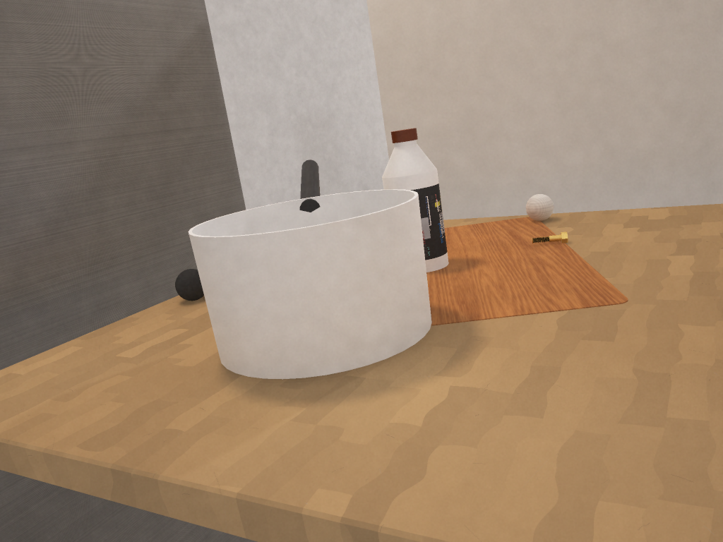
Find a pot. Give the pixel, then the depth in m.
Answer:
[315, 281], 0.452 m

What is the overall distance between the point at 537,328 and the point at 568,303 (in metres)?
0.06

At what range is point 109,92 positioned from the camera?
1007mm

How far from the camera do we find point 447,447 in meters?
0.35

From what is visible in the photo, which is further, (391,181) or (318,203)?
(391,181)

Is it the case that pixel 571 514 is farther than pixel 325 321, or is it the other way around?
pixel 325 321

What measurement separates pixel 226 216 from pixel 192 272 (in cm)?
18.8

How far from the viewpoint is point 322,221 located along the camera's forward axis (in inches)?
25.09

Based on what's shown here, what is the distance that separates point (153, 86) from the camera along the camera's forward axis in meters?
1.08

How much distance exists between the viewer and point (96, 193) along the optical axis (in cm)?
98.5

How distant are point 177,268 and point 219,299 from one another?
2.229 ft

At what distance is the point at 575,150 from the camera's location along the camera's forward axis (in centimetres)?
114.5

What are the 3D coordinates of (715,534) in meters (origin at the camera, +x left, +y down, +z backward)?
(-0.143, 0.107, -0.250)

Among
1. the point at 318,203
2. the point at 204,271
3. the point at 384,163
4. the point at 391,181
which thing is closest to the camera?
the point at 204,271

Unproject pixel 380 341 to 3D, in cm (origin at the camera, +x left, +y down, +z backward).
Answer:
(-1.5, 5.5, -47.9)

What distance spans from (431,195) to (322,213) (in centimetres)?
14.5

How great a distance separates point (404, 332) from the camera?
0.49 m

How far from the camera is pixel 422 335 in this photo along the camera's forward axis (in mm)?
516
